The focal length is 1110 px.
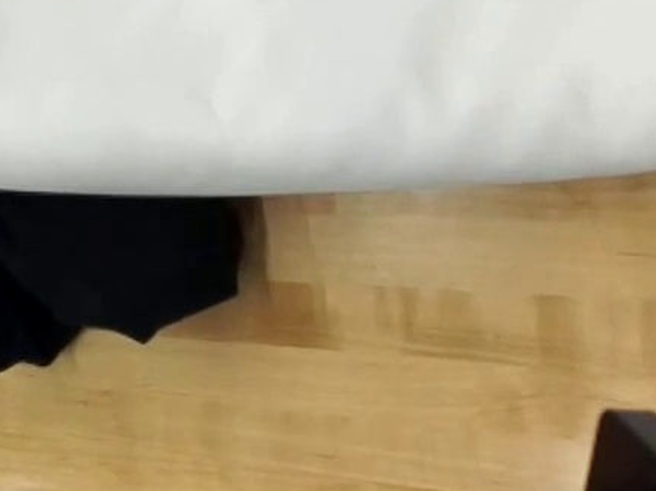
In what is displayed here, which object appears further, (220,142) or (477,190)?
(477,190)

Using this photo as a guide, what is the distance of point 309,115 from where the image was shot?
347mm

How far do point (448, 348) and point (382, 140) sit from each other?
10.0 cm

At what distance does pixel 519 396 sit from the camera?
411 mm

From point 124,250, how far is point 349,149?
95 mm

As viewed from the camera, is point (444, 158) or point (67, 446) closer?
point (444, 158)

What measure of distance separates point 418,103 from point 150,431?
194 mm

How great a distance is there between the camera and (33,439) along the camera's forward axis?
0.479 metres

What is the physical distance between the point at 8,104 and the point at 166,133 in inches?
2.11

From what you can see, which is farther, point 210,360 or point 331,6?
point 210,360

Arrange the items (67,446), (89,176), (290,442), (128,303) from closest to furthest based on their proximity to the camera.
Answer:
(89,176) → (128,303) → (290,442) → (67,446)

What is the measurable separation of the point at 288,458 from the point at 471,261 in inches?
4.27

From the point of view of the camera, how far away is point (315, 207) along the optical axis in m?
0.416

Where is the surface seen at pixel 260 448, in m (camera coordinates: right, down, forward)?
(-0.027, 0.081, 0.445)

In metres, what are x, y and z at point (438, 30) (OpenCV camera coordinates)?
(0.031, -0.063, 0.346)

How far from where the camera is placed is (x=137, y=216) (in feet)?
1.286

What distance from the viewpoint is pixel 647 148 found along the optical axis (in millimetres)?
345

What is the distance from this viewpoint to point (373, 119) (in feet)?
1.133

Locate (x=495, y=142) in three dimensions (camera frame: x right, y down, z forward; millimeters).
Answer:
(47, -30, 345)

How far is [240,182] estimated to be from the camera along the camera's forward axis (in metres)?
0.360

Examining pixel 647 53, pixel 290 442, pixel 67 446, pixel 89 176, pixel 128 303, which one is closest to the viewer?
pixel 647 53

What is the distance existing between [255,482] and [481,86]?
0.193 meters

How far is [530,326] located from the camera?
0.404 m
